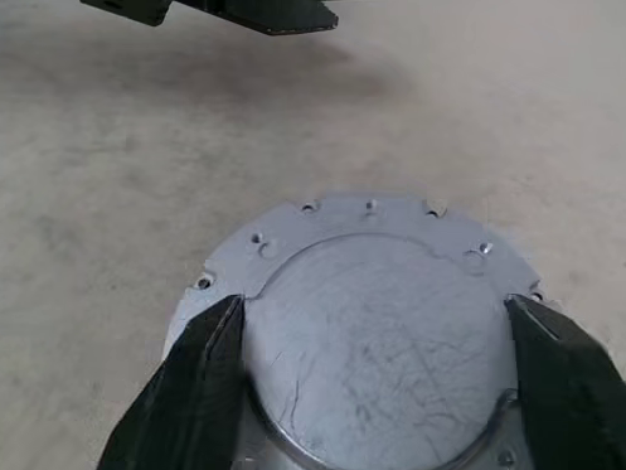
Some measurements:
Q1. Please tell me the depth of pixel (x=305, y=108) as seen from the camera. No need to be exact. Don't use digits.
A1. nineteen centimetres

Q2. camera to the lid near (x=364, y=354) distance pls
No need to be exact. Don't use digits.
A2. ten centimetres

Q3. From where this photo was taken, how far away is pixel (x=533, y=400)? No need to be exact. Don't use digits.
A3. nine centimetres

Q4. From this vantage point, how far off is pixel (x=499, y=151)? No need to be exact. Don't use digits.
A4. eighteen centimetres

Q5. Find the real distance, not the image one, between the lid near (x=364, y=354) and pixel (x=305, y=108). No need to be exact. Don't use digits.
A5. twelve centimetres

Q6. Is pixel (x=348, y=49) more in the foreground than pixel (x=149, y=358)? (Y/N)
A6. N

